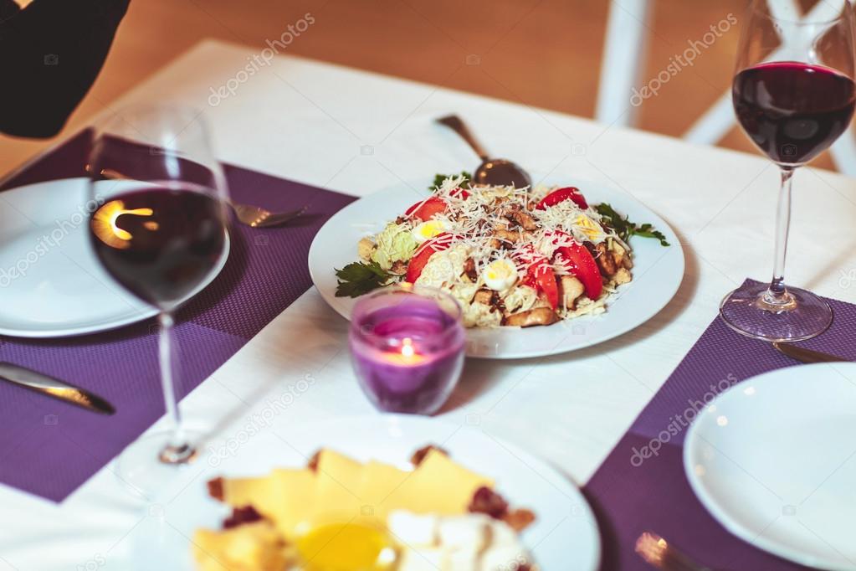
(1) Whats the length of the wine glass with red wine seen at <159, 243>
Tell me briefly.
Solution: Roughly 20.8cm.
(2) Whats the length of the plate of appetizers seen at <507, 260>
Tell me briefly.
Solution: Roughly 25.2cm.
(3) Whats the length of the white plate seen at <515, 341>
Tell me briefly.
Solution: Roughly 25.0cm.
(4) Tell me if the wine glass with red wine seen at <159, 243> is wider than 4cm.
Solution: Yes
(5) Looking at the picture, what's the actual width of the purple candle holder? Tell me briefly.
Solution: About 7.7cm.
